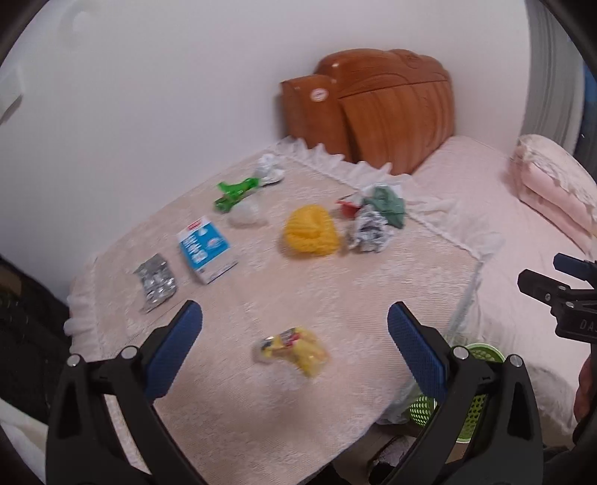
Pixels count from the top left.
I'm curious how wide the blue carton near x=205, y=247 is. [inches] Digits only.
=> 2.7
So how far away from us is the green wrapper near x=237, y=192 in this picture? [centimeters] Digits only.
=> 43.5
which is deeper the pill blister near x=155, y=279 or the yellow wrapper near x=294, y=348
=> pill blister
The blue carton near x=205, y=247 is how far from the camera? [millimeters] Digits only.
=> 328
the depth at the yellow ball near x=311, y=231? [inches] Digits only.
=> 12.1
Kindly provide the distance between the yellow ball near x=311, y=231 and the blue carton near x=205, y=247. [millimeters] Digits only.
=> 160
